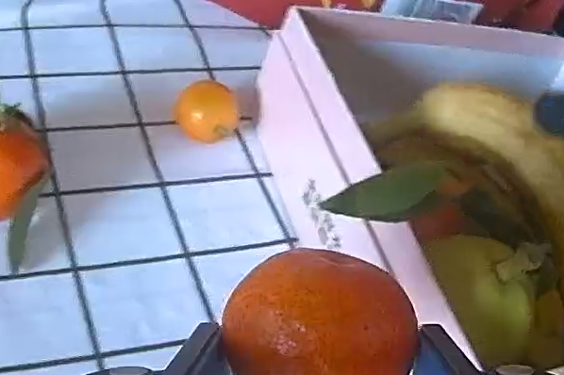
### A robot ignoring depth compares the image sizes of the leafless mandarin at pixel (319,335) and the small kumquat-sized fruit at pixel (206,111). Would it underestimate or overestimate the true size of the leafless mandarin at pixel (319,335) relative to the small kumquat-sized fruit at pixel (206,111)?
Overestimate.

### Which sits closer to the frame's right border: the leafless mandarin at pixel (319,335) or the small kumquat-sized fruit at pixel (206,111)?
The leafless mandarin.

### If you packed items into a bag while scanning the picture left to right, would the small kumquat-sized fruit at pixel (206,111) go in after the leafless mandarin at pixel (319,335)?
No.

